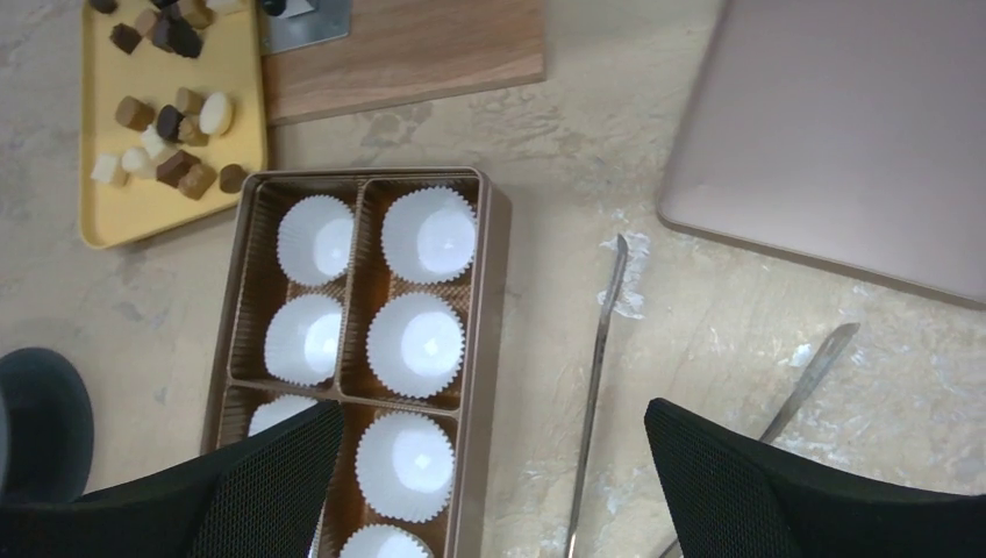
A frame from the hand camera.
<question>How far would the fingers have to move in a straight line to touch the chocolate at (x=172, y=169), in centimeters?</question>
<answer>43.5</answer>
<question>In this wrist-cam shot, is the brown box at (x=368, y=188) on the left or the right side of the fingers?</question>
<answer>left</answer>
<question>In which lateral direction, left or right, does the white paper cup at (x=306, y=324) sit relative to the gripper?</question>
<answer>left</answer>
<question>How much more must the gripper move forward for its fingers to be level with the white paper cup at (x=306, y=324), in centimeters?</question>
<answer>18.7</answer>
